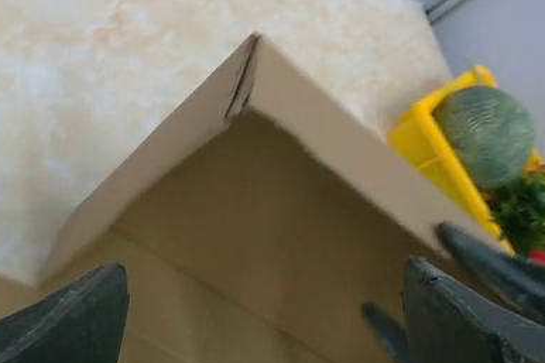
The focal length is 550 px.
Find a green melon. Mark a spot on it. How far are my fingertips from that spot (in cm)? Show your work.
Where the fingertips would meet: at (262, 274), depth ≈ 14.9 cm
Green melon: at (484, 123), depth ≈ 58.7 cm
Forward = object depth − fingertip depth = 58.7 − 14.9 = 43.8 cm
Right of the fingertips ≈ 24.1 cm
Down from the fingertips ≈ -10.4 cm
Total distance = √(forward² + right² + down²) = √(43.8² + 24.1² + (-10.4)²) = 51.1 cm
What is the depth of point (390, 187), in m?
0.247
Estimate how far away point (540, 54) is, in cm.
81.8
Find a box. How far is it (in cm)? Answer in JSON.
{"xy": [261, 216], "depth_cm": 31.8}
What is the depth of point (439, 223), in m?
0.254
